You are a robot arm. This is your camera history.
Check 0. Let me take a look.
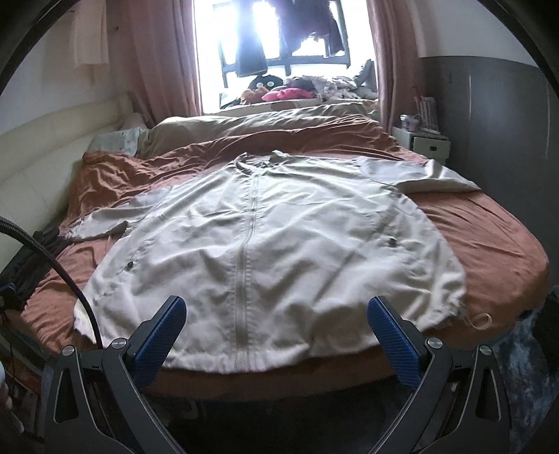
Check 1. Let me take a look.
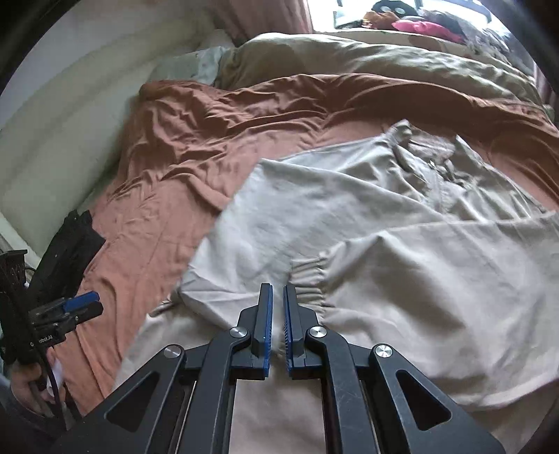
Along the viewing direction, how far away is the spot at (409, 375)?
It's 5.4cm away.
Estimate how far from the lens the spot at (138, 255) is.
It's about 38.4cm away.
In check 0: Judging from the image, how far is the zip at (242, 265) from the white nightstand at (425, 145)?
Roughly 153.0cm.
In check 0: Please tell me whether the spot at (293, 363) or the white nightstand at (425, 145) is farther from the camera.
The white nightstand at (425, 145) is the more distant one.
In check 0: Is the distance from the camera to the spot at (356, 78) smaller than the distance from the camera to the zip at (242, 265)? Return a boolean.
false
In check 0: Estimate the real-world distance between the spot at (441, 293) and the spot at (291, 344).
roughly 18.7cm
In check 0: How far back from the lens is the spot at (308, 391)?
Its depth is about 18.8cm.
